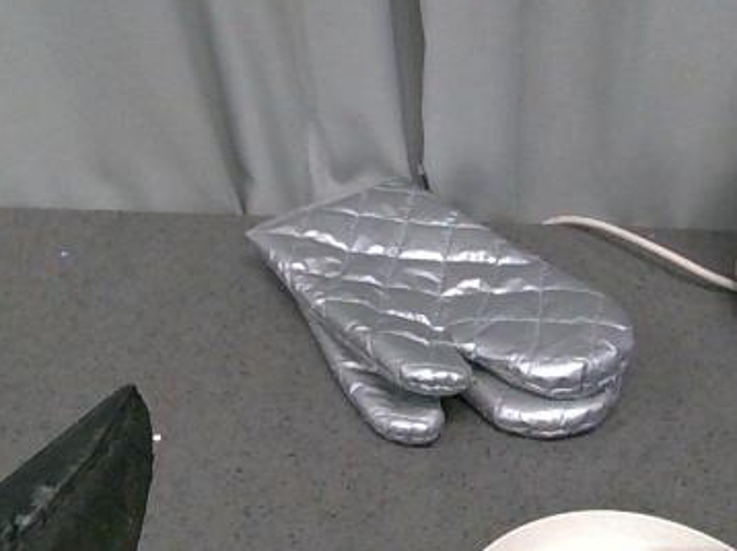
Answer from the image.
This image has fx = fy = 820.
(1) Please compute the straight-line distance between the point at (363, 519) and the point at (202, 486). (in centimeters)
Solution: 9.0 cm
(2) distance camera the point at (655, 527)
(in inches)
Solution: 16.1 in
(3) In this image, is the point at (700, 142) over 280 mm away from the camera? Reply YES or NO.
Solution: YES
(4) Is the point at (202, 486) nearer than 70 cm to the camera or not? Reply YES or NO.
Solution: YES
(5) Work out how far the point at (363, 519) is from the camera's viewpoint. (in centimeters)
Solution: 43.2 cm
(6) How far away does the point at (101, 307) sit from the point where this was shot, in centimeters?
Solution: 58.4 cm
